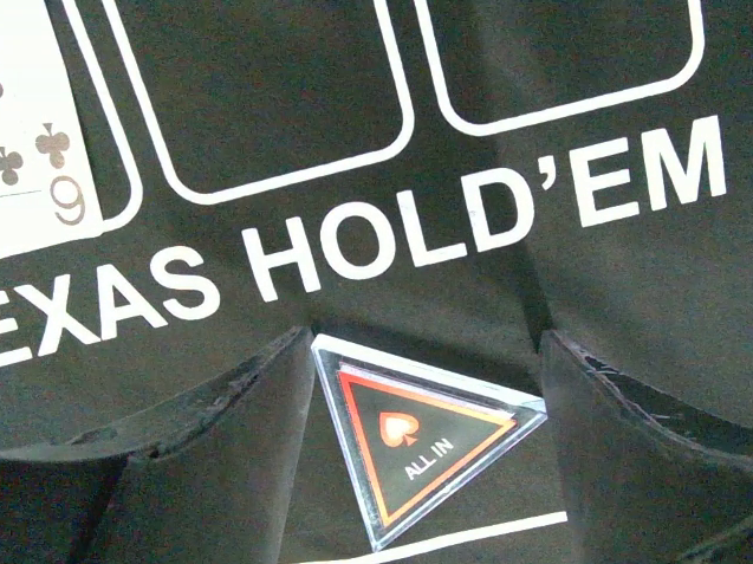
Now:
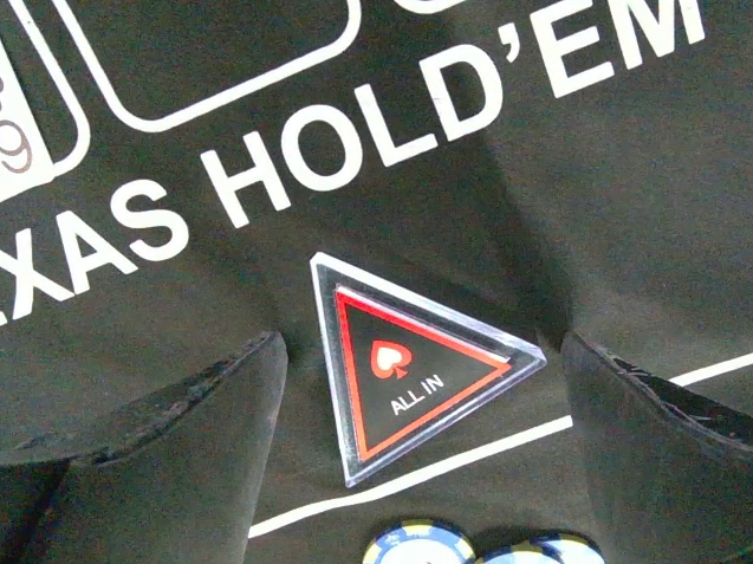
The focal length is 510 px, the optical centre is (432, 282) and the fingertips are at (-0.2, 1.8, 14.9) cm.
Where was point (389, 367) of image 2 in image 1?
[399, 436]
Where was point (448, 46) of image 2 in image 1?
[490, 167]
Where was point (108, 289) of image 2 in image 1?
[135, 339]
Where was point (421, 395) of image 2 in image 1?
[433, 459]
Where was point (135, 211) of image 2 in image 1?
[172, 273]
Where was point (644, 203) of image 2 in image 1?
[654, 329]
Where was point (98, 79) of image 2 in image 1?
[159, 151]
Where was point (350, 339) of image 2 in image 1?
[358, 415]
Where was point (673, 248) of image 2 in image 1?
[673, 374]
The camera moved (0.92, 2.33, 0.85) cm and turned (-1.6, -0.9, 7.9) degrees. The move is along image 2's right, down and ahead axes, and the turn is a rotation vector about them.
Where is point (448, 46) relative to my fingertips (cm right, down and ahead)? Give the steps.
Same point in image 1: (490, 167)
Lens distortion: small
Corrected for the turn = (490, 167) rotated by (1.6, 0.9, -7.9) degrees = (481, 144)
Parallax in y = 144 - 46 = 98 px
Pixels from centre = 144 - 282 = -138 px
Depth = (focal length · move down - pixels from centre · move ahead) / parallax = (510 · 2.33 - (-138) · 0.85) / 98 = (1188.3 - (-117.3)) / 98 = 1305.6 / 98 = 13.3 cm
Right of the camera = (x - centre x) · depth / focal length = (448 - 432) · 13.3 / 510 = 0.4 cm
Down from the camera = (y - centre y) · depth / focal length = (46 - 282) · 13.3 / 510 = -6.2 cm
From the fingertips = (right, down, depth) - fingertips = (0.4, -6.2, 13.3) - (-0.2, 1.8, 14.9) = (0.6, -8.0, -1.6) cm
Would the fingertips close on that exact spot? no
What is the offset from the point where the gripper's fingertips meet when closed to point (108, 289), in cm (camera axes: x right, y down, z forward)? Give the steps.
Same point in image 1: (135, 339)
Lens distortion: small
Corrected for the turn = (135, 339) rotated by (1.6, 0.9, -7.9) degrees = (156, 363)
Parallax in y = 363 - 289 = 74 px
Pixels from centre = 363 - 282 = 81 px
Depth = (focal length · move down - pixels from centre · move ahead) / parallax = (510 · 2.33 - 81 · 0.85) / 74 = (1188.3 - 68.85) / 74 = 1119.45 / 74 = 15.1 cm
Right of the camera = (x - centre x) · depth / focal length = (108 - 432) · 15.1 / 510 = -9.6 cm
Down from the camera = (y - centre y) · depth / focal length = (289 - 282) · 15.1 / 510 = 0.2 cm
From the fingertips = (right, down, depth) - fingertips = (-9.6, 0.2, 15.1) - (-0.2, 1.8, 14.9) = (-9.4, -1.6, 0.2) cm
Would the fingertips close on that exact spot? no
